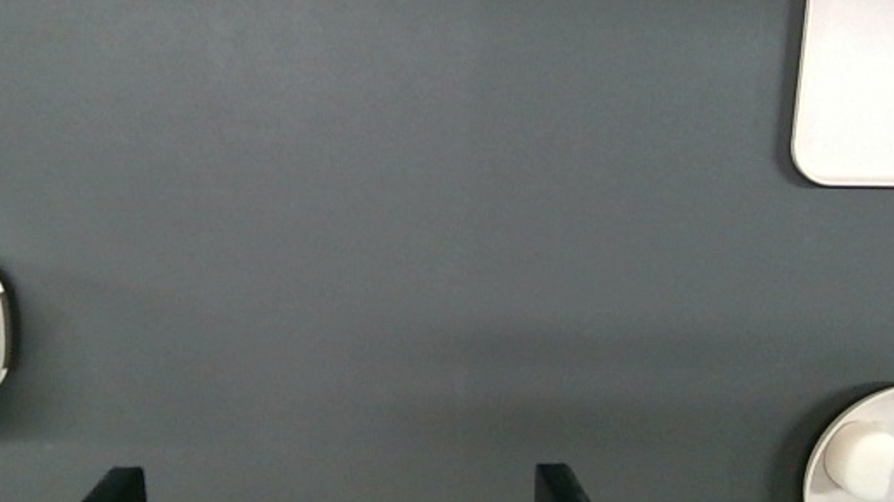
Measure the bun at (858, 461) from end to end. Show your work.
Real size ≈ 6.4 cm
Opposite edges: (849, 494), (871, 423)
Size in pixels = √((871 − 849)² + (494 − 423)²) = 74 px
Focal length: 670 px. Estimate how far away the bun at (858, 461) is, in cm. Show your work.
Distance = focal length × real size ÷ size in pixels = 670 × 6.4 ÷ 74 = 57.9 cm
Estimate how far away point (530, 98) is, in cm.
55.6
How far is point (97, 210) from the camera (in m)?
0.577
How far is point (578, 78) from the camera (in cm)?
55.3
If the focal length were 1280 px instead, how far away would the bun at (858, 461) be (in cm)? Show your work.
Distance = focal length × real size ÷ size in pixels = 1280 × 6.4 ÷ 74 = 110.7 cm
